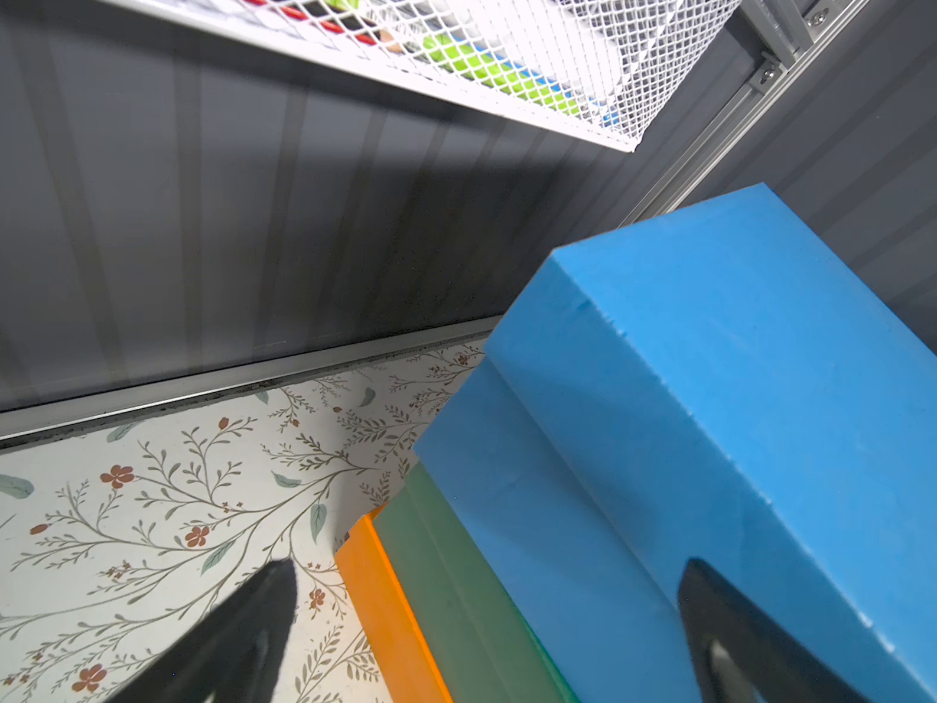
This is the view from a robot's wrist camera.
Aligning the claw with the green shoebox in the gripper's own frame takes 0.3 inches to the right and 5.0 inches down.
